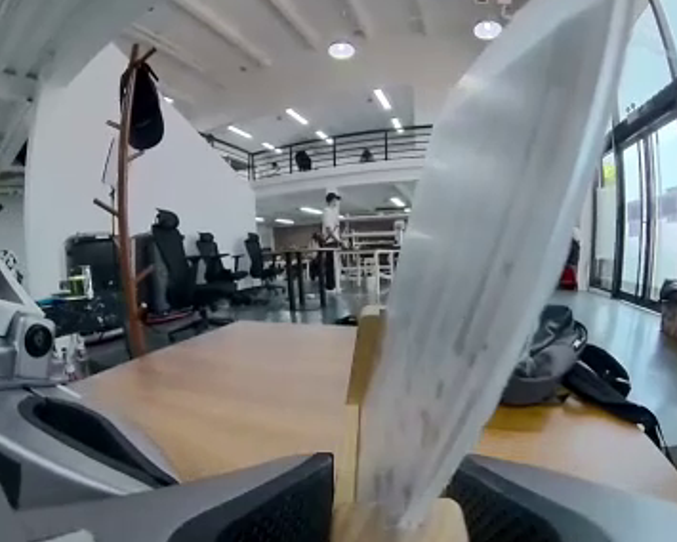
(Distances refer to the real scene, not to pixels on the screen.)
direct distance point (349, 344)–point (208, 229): 420 centimetres
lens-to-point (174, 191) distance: 376 centimetres
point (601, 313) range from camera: 240 centimetres
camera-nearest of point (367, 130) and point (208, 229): point (208, 229)
